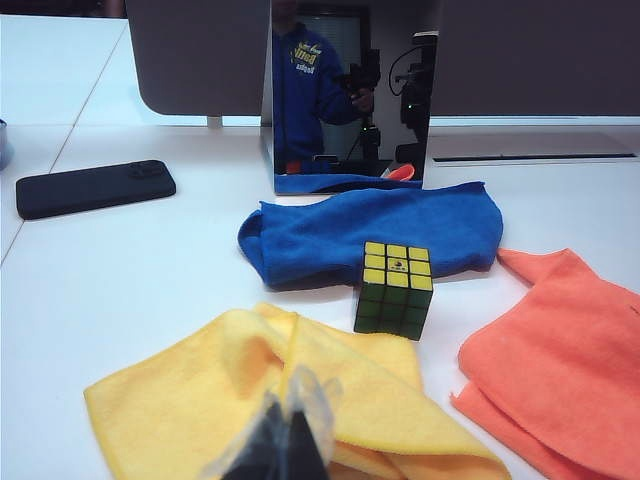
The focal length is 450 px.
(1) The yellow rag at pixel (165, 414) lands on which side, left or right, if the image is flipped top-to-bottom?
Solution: left
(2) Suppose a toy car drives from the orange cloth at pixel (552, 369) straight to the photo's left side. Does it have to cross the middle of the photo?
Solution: yes
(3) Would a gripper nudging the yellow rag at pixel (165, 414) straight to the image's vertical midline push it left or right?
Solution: right
